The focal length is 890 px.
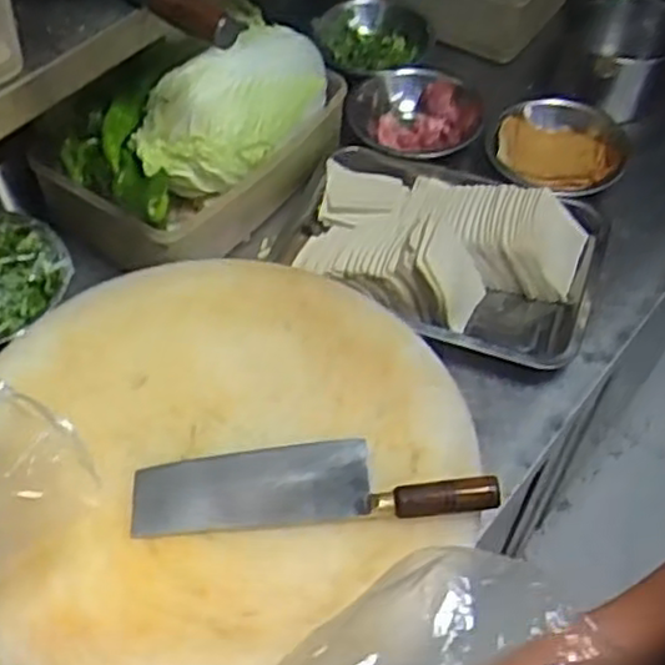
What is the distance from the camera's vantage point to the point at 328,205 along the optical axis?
109.8 cm

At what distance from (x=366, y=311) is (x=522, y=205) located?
0.27 m

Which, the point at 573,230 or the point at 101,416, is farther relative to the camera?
the point at 573,230

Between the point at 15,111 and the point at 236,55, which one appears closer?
the point at 15,111

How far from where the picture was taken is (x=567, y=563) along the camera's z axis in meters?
1.79

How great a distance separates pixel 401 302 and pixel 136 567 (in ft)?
1.34

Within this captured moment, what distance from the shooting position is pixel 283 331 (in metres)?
0.87

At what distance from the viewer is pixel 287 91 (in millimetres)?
1037

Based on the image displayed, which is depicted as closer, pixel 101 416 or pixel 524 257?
pixel 101 416

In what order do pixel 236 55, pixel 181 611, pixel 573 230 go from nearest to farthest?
pixel 181 611 < pixel 236 55 < pixel 573 230

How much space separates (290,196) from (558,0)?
1.931 ft

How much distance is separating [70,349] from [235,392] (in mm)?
173

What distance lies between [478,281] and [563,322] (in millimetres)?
109

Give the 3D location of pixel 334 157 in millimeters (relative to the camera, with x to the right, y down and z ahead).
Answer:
(3, -217, 1121)

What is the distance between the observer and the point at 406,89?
1225mm

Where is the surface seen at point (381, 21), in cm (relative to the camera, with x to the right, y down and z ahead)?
(7.1, -45.6, 133.1)

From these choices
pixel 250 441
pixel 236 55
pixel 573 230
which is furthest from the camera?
pixel 573 230

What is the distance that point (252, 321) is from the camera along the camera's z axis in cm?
86.8

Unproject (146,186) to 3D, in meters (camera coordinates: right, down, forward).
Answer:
(-0.194, -0.152, 0.934)

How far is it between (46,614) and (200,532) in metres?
0.13

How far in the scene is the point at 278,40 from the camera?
1.05 meters

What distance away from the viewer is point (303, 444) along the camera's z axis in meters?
0.79

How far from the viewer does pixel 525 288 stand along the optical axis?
102.4 cm
